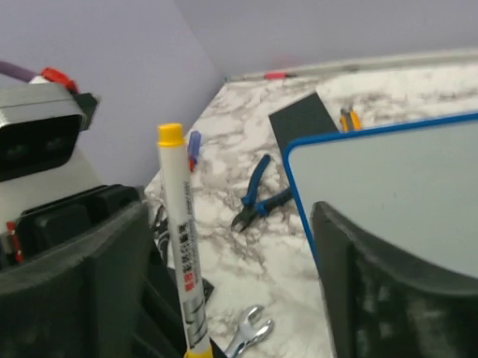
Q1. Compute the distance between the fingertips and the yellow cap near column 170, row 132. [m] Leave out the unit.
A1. 0.04

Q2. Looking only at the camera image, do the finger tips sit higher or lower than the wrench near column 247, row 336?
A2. higher

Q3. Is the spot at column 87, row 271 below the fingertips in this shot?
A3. yes

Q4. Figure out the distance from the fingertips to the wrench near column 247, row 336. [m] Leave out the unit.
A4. 0.34

